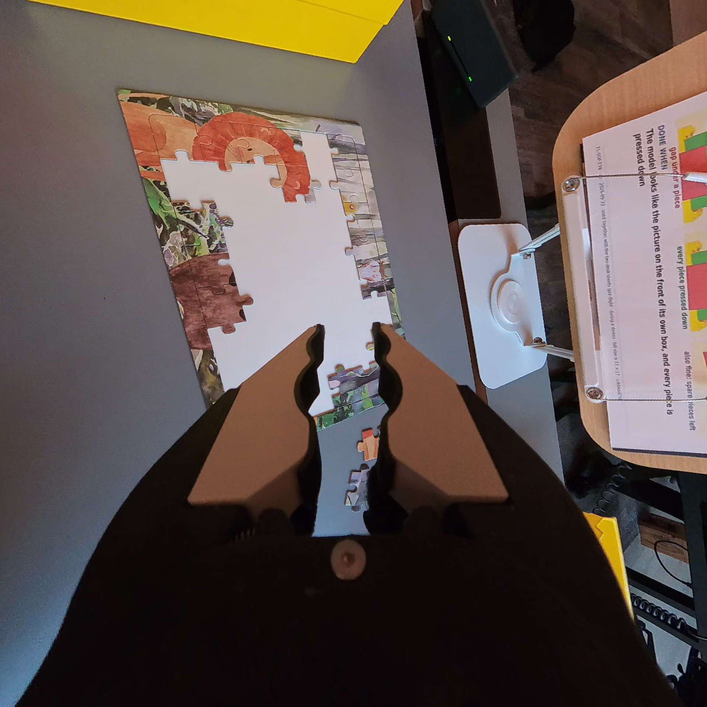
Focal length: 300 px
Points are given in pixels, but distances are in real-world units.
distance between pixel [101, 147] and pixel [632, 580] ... 2.767 meters.
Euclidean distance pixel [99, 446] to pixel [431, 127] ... 0.473 meters.
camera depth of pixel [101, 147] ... 0.214 meters.
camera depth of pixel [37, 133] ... 0.198 meters.
